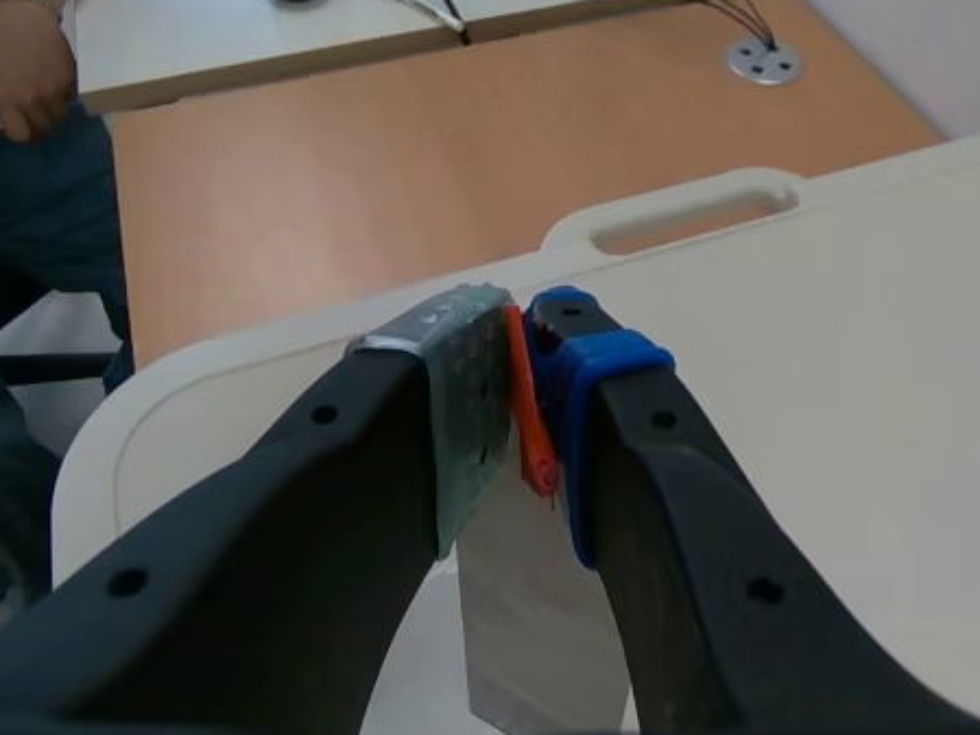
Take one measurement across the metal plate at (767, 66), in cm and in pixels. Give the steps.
Actual span ≈ 7.6 cm
Opposite edges: (727, 54), (801, 70)
Apparent span = √((801 − 727)² + (70 − 54)²) = 76 px
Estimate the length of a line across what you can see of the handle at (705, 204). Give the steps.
Actual span ≈ 13.2 cm
Opposite edges: (544, 245), (806, 180)
Apparent span = √((806 − 544)² + (245 − 180)²) = 270 px
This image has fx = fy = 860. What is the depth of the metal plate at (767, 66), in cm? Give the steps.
Depth = focal length × actual span / apparent span = 860 × 7.6 / 76 = 86.0 cm
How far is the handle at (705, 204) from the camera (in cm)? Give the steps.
Depth = focal length × actual span / apparent span = 860 × 13.2 / 270 = 42.0 cm
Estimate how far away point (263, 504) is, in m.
0.073
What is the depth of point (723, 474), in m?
0.080
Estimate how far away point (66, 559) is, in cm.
28.1
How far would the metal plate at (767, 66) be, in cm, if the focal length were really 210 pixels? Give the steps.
Depth = focal length × actual span / apparent span = 210 × 7.6 / 76 = 21.0 cm
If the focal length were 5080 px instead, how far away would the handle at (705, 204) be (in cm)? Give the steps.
Depth = focal length × actual span / apparent span = 5080 × 13.2 / 270 = 248.4 cm
